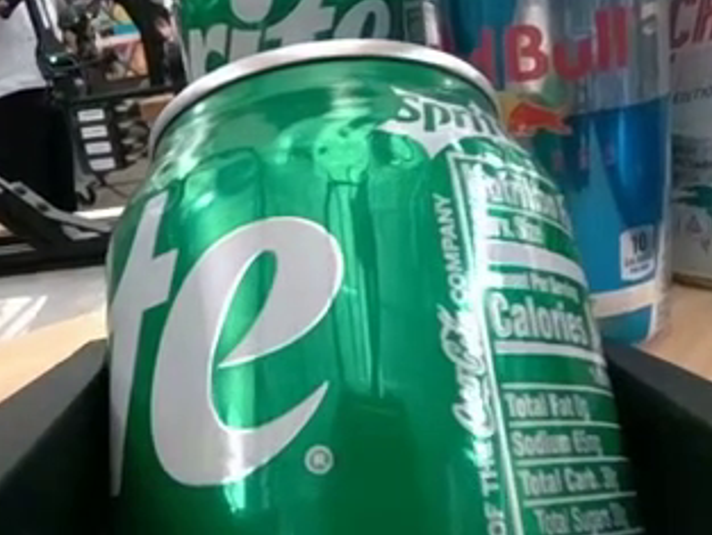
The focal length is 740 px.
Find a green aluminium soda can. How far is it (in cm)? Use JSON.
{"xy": [378, 515], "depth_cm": 6.7}
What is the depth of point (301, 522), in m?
0.068
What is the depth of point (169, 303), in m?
0.083
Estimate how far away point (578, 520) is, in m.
0.071
